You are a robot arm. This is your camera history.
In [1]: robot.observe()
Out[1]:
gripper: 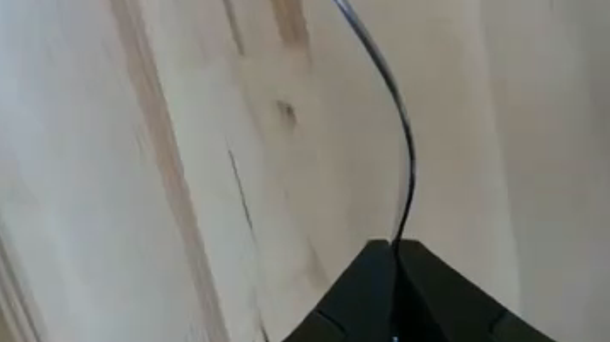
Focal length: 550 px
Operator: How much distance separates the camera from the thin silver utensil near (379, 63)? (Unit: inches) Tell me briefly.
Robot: 5.3in, roughly.
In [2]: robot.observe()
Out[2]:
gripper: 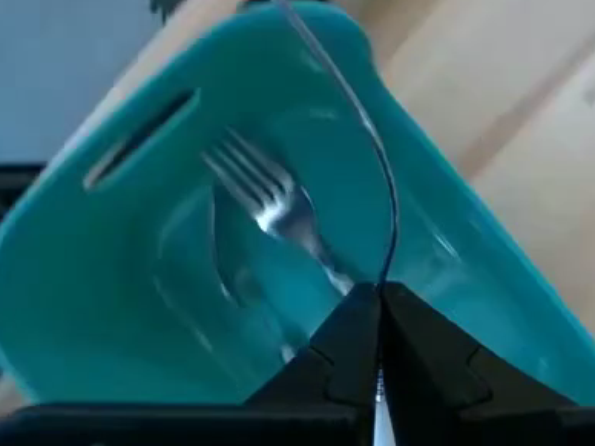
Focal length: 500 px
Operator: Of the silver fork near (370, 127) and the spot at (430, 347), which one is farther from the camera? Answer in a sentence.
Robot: The silver fork near (370, 127) sits farther back.
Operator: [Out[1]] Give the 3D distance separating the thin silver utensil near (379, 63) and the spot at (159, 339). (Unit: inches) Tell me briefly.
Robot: 4.2in or so.
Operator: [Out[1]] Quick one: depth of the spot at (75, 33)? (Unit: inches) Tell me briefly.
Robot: Somewhere near 6.0in.
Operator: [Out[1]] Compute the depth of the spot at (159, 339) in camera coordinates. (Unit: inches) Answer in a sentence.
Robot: It's 6.8in away.
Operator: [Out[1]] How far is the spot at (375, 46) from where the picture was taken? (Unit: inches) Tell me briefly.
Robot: Somewhere near 5.3in.
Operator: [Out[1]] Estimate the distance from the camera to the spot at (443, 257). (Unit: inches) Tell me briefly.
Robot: Approximately 5.6in.
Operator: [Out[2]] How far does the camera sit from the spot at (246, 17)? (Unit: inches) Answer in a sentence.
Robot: The spot at (246, 17) sits about 5.4in away.
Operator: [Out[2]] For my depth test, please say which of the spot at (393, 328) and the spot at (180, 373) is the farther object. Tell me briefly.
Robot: the spot at (180, 373)
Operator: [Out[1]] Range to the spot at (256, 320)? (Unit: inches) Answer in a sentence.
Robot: I'd estimate 6.4in.
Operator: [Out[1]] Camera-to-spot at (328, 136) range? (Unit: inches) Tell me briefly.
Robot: Around 5.6in.
